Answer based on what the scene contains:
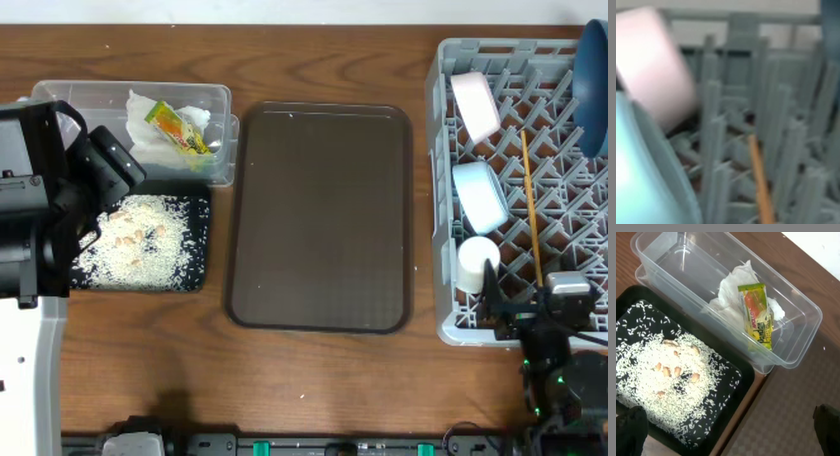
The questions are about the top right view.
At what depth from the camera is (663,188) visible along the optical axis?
0.193 m

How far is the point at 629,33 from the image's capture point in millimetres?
329

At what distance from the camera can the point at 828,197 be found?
1.185 feet

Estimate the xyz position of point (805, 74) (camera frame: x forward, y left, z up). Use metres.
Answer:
(0.485, -0.082, 0.040)

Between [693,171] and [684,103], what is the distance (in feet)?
0.203

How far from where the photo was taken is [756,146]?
1.286 feet

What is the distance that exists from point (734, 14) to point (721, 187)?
27.0cm

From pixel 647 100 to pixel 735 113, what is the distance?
0.143 metres

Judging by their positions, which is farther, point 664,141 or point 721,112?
point 721,112

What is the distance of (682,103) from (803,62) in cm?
19.4

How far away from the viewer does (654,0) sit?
0.570 m

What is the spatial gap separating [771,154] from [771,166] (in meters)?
0.010

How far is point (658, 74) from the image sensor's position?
12.78 inches

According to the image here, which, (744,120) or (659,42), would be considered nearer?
(659,42)

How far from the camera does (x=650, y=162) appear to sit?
0.194m

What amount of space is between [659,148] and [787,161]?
0.104 metres

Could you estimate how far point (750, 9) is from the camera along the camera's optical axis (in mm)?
589

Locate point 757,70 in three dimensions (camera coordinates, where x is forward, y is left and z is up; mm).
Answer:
(485, -31, 45)

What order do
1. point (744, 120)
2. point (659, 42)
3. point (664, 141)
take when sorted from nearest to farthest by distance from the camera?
point (664, 141)
point (659, 42)
point (744, 120)

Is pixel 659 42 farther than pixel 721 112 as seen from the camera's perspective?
No

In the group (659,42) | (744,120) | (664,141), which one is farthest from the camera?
(744,120)

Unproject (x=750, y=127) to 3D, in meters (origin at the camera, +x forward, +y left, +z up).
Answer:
(0.431, -0.020, -0.016)

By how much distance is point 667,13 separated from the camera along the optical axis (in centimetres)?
45.8
